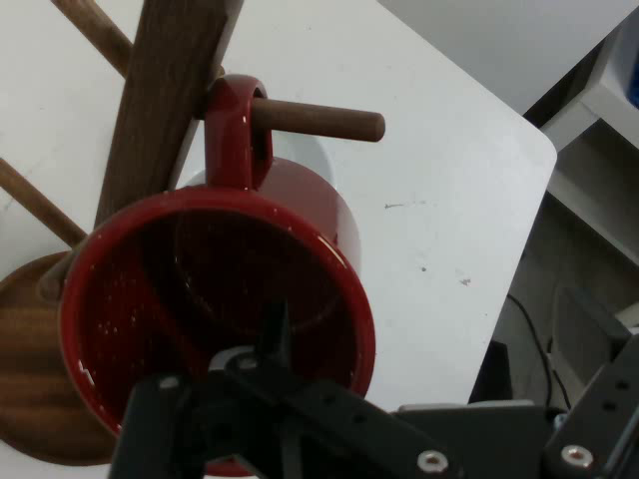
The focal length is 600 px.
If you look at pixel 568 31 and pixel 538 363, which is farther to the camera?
pixel 538 363

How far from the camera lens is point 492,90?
4.094 ft

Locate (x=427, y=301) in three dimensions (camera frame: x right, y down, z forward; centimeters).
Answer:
(10.0, 5.9, 56.3)

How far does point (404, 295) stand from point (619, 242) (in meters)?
1.14

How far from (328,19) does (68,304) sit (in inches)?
24.23

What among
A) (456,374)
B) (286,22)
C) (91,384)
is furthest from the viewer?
(286,22)

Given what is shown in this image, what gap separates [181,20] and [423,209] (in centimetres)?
47.3

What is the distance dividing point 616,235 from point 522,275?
0.24 metres

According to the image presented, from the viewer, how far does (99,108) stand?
1.568 ft

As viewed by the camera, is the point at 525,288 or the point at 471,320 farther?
the point at 525,288

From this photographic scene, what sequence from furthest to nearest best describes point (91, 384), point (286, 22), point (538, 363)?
point (538, 363) > point (286, 22) > point (91, 384)

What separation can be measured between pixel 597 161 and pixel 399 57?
112.3 centimetres

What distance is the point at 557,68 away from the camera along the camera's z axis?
1.19 meters

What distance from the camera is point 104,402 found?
19.0cm

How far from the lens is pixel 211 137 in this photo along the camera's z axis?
18.6 centimetres

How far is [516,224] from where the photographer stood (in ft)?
2.23

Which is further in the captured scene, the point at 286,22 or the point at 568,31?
the point at 568,31

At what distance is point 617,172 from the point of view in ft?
5.50

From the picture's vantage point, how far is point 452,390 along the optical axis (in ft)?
1.71

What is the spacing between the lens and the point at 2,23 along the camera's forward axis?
478 mm

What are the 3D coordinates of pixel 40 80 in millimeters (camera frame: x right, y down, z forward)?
(-215, -122, 468)

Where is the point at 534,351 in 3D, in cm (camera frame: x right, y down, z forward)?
(51.1, 27.0, 145.0)

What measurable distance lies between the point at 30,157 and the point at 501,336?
1.22 m
